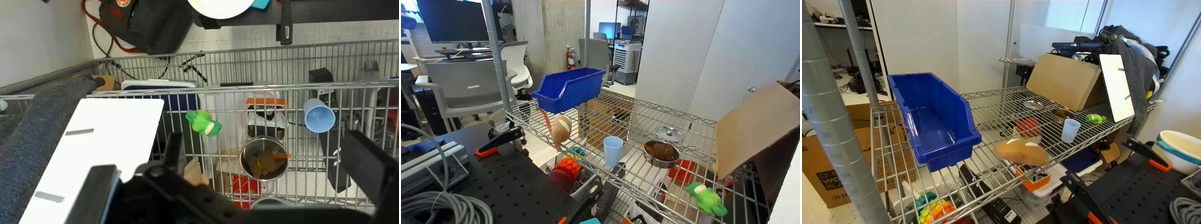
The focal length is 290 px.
Is the spot at <286, 69> out past 200 centimetres from the camera? Answer yes or no.
no
is the spot at <116, 39> more distant from the lens than the spot at <216, 11>
Answer yes or no.
yes
Kindly provide the distance between the spot at <55, 87> and the spot at <286, 69>. Roughly is fine. Don't use digits.
eighty-eight centimetres
How much distance separates the camera from the spot at <20, 148>? Roughly is fine. Don't use digits.
fifty-eight centimetres
Find the distance between the spot at <161, 41> and the camera. Roughly is fine. Don't use digits.
one hundred twenty-three centimetres
Range to the spot at <55, 87>? Roughly is fine. Don't use digits.
sixty-nine centimetres
the depth at the spot at <15, 153>? Roughly is fine. Don't use digits.
fifty-seven centimetres
